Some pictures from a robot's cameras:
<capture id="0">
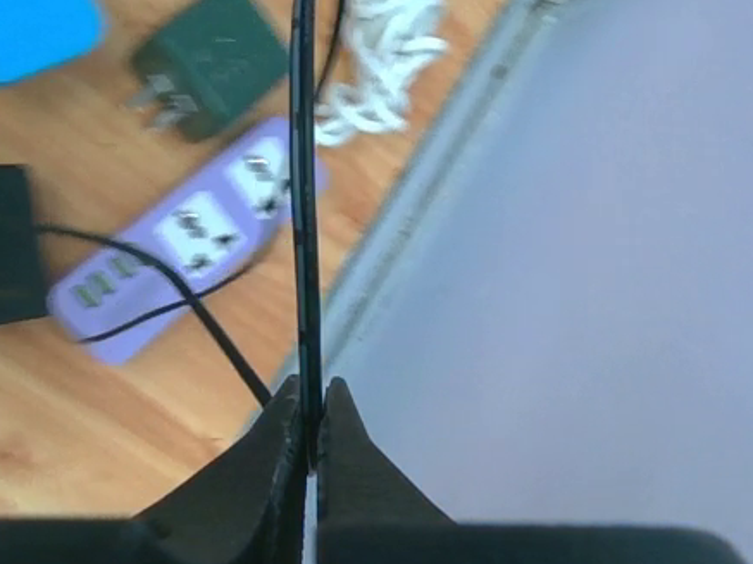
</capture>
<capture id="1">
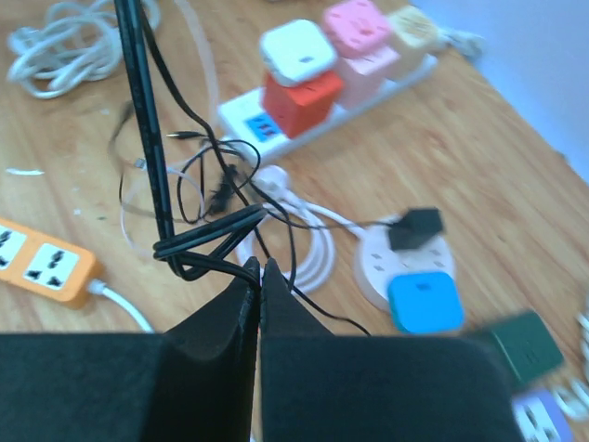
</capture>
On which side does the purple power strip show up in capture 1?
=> Right
